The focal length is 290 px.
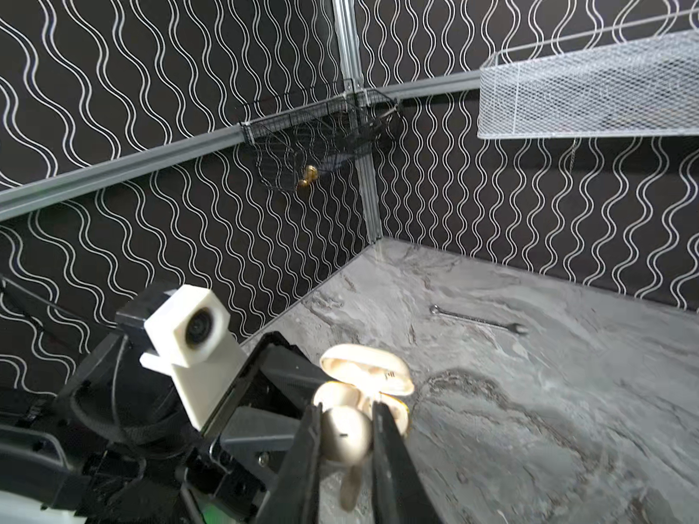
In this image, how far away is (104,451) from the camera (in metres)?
0.23

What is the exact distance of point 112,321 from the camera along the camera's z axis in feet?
1.69

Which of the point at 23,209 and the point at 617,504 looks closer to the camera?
the point at 617,504

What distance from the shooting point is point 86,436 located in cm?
22.8

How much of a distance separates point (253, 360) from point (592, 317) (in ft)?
2.01

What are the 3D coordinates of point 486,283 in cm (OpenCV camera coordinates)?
(31.3, 4.4, 67.5)

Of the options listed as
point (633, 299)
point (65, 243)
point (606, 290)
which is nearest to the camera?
point (65, 243)

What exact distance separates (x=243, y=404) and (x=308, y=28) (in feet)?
2.50

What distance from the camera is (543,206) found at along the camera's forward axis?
0.64 meters

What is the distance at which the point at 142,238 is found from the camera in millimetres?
519

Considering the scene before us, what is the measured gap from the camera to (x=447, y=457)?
0.40 meters

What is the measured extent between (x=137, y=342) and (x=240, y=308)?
55.9cm

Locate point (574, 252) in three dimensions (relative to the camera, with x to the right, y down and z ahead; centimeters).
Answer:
(48.2, -2.0, 63.3)

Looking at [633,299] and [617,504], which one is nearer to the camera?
[617,504]

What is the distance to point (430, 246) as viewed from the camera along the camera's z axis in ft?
2.90

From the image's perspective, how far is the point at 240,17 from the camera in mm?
550

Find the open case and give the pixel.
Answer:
[395,411]

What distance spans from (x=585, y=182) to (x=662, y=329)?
0.27 metres
